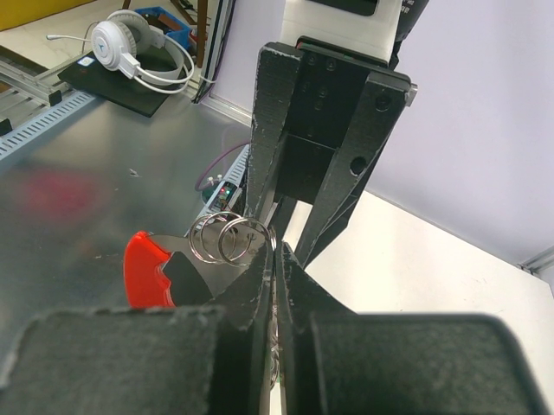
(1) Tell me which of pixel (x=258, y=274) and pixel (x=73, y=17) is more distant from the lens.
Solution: Probably pixel (x=73, y=17).
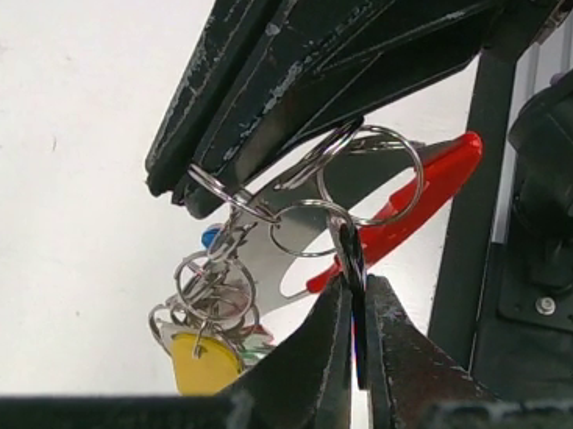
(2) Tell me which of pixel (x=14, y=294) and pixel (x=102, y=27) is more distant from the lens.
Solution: Probably pixel (x=102, y=27).
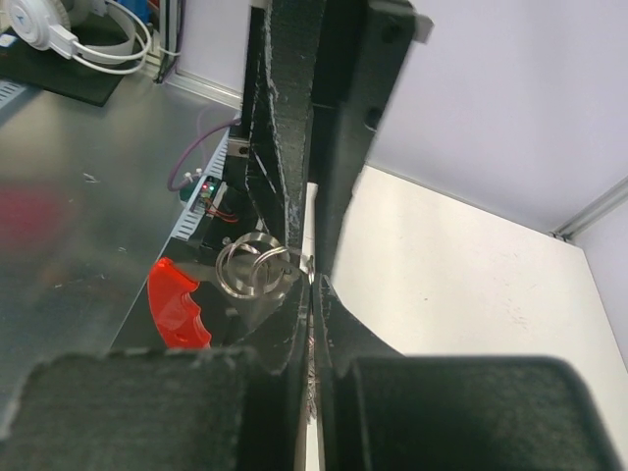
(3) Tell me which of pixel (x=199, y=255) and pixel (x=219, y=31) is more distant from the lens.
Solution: Probably pixel (x=219, y=31).
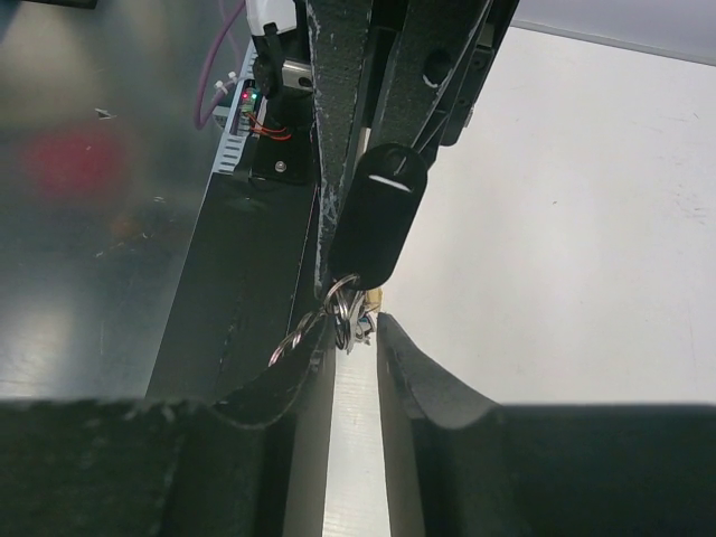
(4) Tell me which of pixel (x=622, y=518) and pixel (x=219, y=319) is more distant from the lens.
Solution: Probably pixel (x=219, y=319).
